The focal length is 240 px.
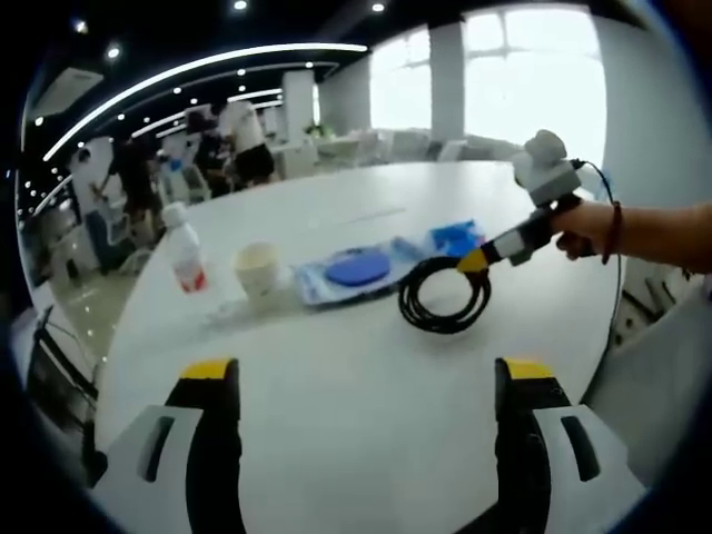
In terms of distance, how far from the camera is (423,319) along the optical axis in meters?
0.260

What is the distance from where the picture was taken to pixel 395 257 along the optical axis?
1.332 feet

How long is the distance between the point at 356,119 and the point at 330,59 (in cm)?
168.1

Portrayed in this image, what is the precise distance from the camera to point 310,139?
2.957 m

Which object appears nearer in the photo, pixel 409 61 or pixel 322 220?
pixel 322 220

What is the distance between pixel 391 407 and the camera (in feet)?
0.646

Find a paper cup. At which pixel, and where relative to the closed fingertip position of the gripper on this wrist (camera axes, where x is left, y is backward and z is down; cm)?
(258, 273), offset (13.2, -15.1, -3.6)

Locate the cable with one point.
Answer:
(445,295)

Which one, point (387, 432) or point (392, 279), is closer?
point (387, 432)

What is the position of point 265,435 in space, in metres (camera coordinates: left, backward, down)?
(0.096, -0.165, 0.166)

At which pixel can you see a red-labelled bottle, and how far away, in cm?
[184, 250], 22.6 cm

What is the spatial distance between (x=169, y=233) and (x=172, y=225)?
0.012m

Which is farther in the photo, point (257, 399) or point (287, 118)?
point (287, 118)

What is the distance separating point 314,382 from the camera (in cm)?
22.3

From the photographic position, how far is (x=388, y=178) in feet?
3.099

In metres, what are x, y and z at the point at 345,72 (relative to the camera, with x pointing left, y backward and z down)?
(0.477, -4.242, -4.421)

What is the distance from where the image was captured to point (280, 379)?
0.732ft

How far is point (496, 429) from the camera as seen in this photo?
15.8cm

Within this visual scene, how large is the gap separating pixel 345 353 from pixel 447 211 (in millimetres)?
497

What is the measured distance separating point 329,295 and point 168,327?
0.916 feet
